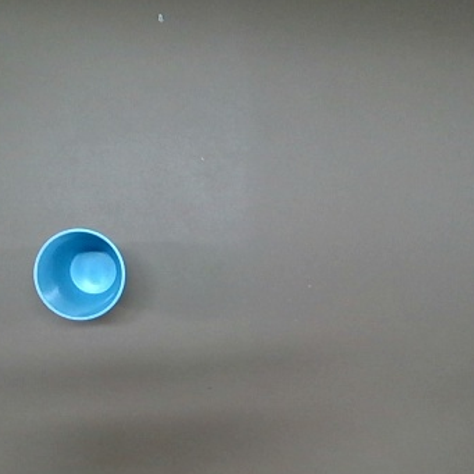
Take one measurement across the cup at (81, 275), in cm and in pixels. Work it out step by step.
Real size ≈ 8.7 cm
Endpoints: (47, 241), (112, 306)
Size in the image = √((112 − 47)² + (306 − 241)²) = 92 px
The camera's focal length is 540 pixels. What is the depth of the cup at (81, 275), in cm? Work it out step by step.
Depth = focal length × real size ÷ size in the image = 540 × 8.7 ÷ 92 = 51.1 cm
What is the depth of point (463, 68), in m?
0.557
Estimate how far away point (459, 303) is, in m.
0.593
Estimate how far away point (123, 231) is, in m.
0.562
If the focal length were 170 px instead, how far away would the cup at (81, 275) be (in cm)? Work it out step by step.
Depth = focal length × real size ÷ size in the image = 170 × 8.7 ÷ 92 = 16.1 cm
